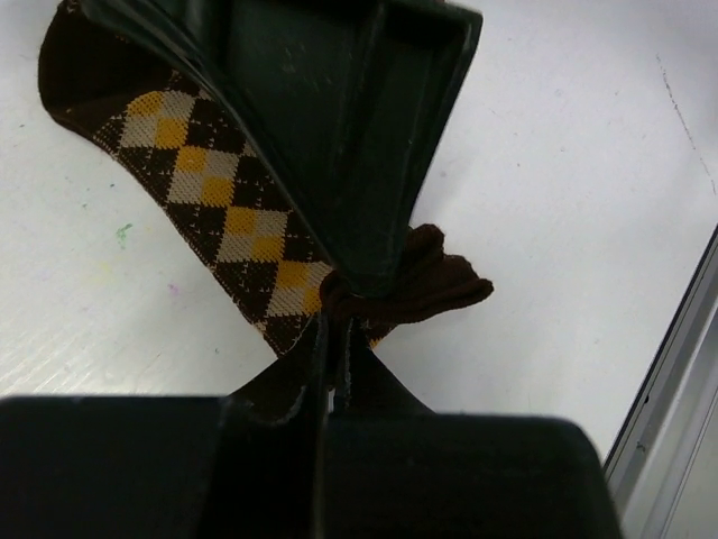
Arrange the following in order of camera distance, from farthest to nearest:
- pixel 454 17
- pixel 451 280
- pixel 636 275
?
pixel 636 275, pixel 451 280, pixel 454 17

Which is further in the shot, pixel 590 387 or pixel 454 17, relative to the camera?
pixel 590 387

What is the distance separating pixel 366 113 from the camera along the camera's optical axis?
0.359ft

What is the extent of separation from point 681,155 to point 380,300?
9.23 inches

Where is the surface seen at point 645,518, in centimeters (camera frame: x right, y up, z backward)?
(12.2, -10.4, -18.4)

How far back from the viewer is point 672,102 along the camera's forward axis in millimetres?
274

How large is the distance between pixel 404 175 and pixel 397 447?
0.312ft

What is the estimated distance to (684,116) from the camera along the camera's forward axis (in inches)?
10.76

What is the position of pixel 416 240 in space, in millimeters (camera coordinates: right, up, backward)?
(21, 11, -154)

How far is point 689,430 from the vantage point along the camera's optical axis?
0.202 metres

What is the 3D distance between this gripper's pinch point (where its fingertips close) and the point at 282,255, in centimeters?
4.4

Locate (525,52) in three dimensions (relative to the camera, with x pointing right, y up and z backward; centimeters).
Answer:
(9.8, 12.9, -25.5)

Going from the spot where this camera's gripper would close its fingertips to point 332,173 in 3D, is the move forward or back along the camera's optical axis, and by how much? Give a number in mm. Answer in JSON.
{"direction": "back", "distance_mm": 36}

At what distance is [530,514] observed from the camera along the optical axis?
29mm

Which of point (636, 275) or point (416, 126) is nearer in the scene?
point (416, 126)

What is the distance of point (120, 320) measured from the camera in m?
0.159

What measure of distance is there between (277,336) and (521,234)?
128 mm

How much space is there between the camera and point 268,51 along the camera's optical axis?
0.329 ft

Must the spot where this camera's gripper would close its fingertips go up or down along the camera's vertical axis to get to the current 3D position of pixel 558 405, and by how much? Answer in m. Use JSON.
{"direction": "down", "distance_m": 0.041}

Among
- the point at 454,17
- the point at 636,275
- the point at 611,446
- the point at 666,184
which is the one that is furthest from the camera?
the point at 666,184

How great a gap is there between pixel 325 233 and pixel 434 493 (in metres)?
0.095

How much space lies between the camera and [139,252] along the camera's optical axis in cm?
16.8

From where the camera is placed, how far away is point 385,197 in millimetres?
119

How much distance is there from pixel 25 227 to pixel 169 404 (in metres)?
0.170

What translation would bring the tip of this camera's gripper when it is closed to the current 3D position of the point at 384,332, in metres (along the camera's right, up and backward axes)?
(0.016, -0.004, -0.008)

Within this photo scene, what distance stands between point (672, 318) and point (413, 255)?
16.2 cm

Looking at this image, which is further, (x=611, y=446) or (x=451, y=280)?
(x=611, y=446)
